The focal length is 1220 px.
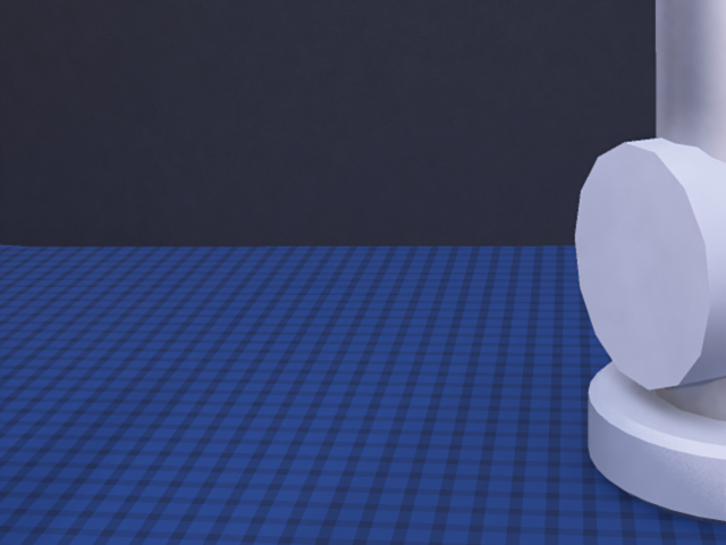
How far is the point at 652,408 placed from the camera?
528mm

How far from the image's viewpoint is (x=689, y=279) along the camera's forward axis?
0.474m

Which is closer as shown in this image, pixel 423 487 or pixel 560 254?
pixel 423 487

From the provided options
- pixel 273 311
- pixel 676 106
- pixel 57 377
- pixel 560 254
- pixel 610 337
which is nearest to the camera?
pixel 676 106

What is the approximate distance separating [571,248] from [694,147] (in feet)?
1.330

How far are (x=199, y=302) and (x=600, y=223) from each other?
1.163 feet

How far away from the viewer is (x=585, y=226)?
54.5cm

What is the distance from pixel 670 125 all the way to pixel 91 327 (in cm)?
41.6

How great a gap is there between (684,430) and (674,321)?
4.9cm

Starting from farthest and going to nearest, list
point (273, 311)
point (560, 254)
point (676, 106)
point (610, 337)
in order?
point (560, 254)
point (273, 311)
point (610, 337)
point (676, 106)

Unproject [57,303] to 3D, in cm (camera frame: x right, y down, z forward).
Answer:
(-20.6, 2.1, 82.6)

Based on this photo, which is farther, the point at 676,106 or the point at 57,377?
the point at 57,377

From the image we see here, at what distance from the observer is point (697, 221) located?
1.520 ft

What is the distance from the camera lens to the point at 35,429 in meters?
0.625

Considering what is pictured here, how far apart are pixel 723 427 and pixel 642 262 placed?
7.6cm

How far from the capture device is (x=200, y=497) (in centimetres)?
54.4

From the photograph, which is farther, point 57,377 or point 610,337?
point 57,377

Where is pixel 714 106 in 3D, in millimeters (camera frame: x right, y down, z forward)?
(138, -65, 480)

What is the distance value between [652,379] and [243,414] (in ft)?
0.723

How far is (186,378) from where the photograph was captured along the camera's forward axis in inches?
26.88

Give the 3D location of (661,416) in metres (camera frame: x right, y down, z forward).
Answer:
(0.127, 0.061, 0.520)

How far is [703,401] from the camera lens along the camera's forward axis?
0.515m

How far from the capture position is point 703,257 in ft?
1.517
